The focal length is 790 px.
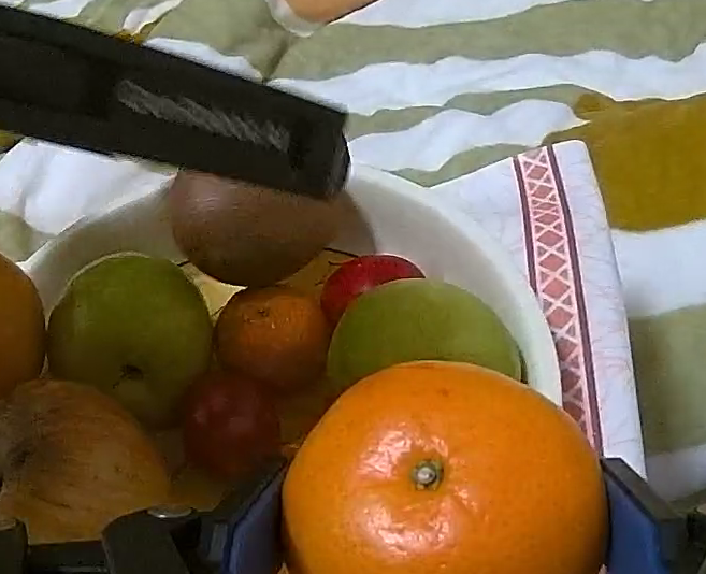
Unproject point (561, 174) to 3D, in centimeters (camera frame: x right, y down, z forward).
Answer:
(8.4, -4.6, 31.4)

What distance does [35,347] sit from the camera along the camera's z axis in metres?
0.23

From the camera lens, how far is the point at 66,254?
0.28 meters

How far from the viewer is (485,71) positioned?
64.9cm

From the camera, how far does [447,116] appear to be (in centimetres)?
55.5

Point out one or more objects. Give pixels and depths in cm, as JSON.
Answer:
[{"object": "large orange", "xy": [444, 515], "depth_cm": 10.6}, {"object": "white bowl", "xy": [428, 209], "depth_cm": 25.9}]

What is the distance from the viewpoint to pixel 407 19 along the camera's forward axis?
0.73 m

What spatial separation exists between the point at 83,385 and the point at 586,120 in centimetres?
40.8

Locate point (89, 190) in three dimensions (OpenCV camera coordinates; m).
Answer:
(-0.204, -0.073, 0.596)

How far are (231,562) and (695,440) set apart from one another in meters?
0.34

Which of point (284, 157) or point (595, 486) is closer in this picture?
point (595, 486)

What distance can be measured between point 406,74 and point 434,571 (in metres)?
0.62

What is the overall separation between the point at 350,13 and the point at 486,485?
71.2 centimetres

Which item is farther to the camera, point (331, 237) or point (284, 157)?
point (331, 237)

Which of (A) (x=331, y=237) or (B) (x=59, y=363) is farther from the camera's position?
(A) (x=331, y=237)

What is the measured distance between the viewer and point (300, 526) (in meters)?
0.12

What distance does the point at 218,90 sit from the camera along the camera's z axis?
13.0 cm

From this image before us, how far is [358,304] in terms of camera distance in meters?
0.22
